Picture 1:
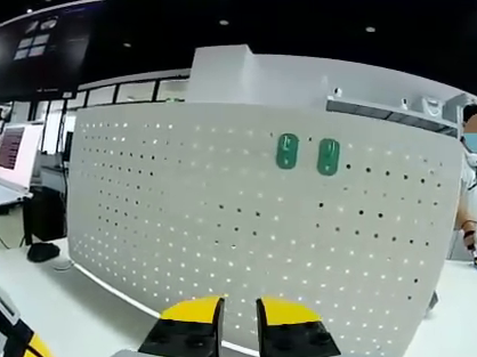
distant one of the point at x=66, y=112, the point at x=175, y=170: the point at x=66, y=112
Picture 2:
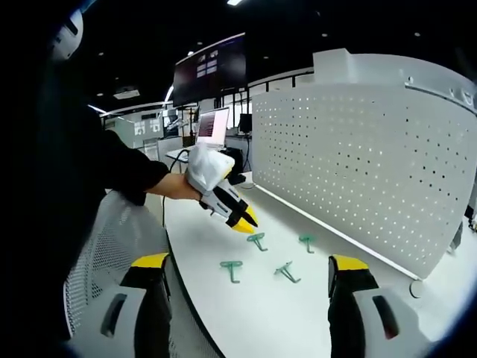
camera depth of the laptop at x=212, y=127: 0.914 metres
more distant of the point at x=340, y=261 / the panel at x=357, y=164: the panel at x=357, y=164
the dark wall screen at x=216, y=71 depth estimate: 0.677 metres
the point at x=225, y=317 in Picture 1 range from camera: 0.323 metres
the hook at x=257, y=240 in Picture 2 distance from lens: 0.351 metres
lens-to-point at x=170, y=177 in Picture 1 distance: 0.352 metres
